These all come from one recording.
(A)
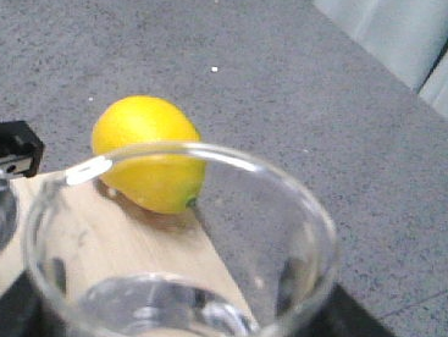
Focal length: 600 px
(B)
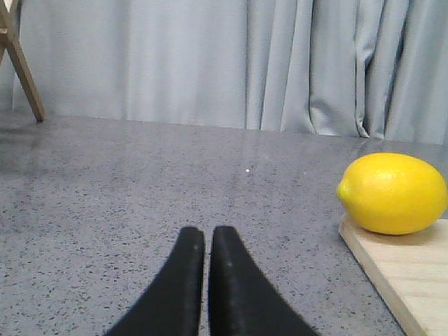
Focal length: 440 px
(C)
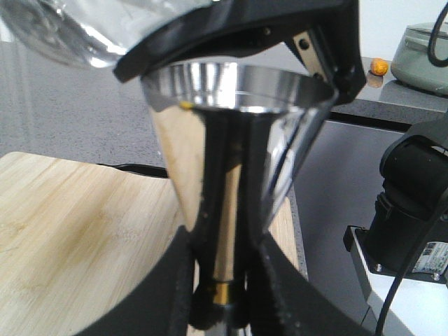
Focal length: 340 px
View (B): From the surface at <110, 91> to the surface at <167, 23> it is 14 cm.
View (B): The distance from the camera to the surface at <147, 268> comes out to 32 cm.
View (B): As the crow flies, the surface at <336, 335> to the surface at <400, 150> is 48 cm.
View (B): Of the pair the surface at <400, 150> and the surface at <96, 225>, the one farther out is the surface at <400, 150>.
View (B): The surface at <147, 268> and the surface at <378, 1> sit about 54 cm from each other.
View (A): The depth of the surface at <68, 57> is 52 cm.
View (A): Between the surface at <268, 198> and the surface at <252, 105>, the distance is 45 cm.
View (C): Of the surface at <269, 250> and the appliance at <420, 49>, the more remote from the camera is the appliance at <420, 49>.
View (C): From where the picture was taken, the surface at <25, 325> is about 19 cm away.
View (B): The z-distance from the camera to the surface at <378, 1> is 65 cm.
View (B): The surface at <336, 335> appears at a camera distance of 28 cm.
